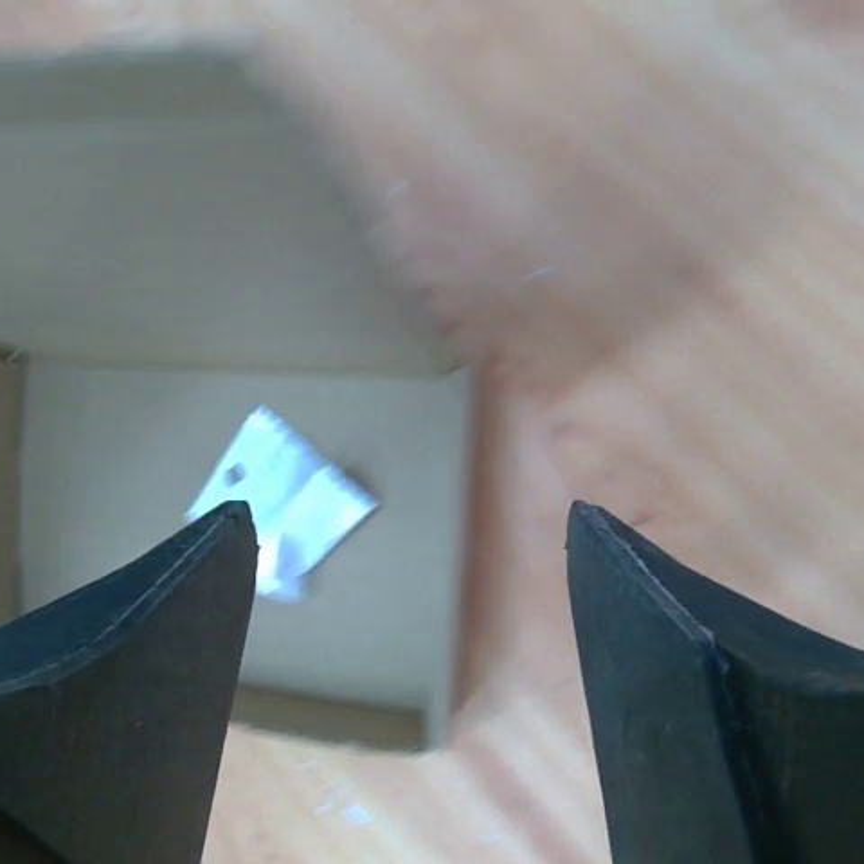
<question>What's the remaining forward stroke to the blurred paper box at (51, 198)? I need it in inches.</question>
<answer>2.6 inches.</answer>
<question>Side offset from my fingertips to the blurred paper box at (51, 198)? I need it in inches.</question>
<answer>Left by 2.9 inches.</answer>
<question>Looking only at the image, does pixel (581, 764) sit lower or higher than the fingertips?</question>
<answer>Lower.</answer>
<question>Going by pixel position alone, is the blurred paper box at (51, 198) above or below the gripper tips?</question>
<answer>Above.</answer>
